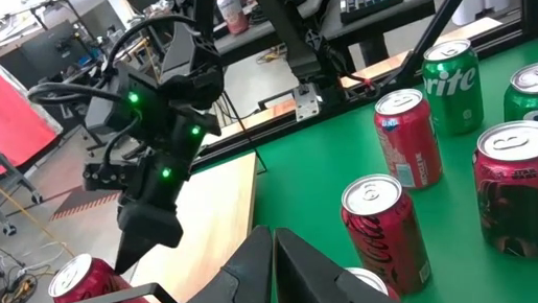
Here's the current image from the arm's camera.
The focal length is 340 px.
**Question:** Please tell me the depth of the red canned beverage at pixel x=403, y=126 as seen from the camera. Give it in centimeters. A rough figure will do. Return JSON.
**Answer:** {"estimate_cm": 40}

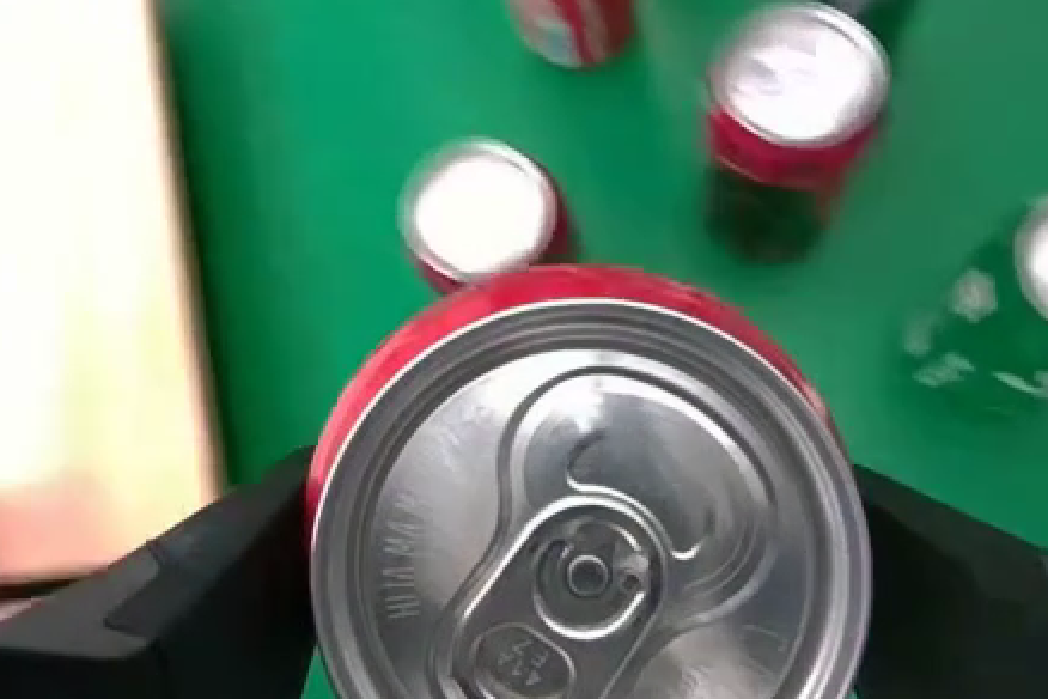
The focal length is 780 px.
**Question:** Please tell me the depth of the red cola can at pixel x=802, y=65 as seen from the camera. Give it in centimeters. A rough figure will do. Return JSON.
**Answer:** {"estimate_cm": 27}

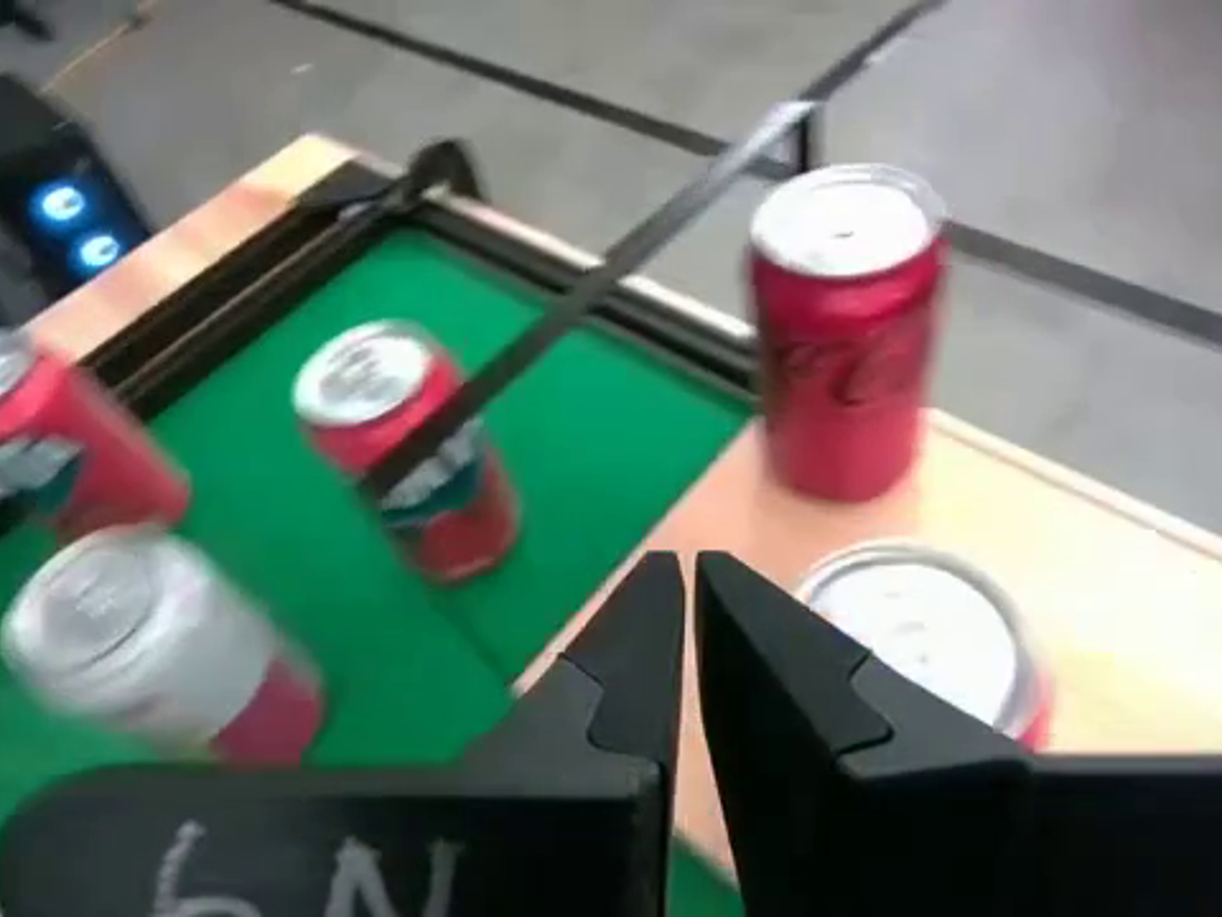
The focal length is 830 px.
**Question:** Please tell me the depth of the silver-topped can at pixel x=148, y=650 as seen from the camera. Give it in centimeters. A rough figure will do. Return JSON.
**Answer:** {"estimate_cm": 28}

